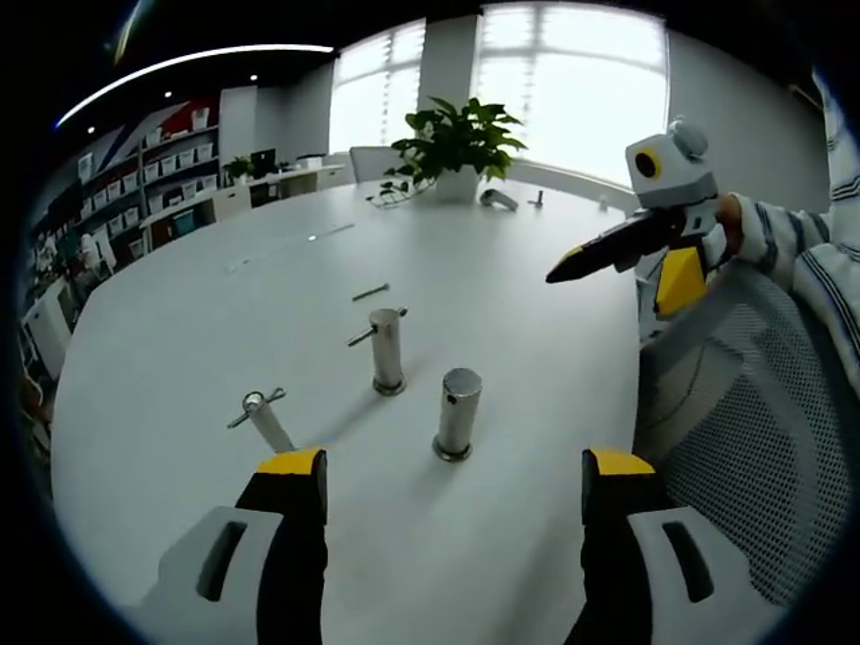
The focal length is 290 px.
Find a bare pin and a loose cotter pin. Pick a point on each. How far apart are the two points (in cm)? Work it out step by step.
Bare pin: at (457, 413), depth ≈ 14.4 cm
Loose cotter pin: at (372, 290), depth ≈ 33.4 cm
Offset in the image plane ≈ 13.2 cm
Depth offset = 33.4 - 14.4 = 19.0 cm
Total distance = √(offset in the image plane² + depth offset²) = √(13.2² + 19.0²) = 23.1 cm
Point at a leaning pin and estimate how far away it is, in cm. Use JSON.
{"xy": [265, 421], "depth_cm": 12.1}
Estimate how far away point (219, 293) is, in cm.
31.3
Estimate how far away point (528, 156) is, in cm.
209.3
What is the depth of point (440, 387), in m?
0.22
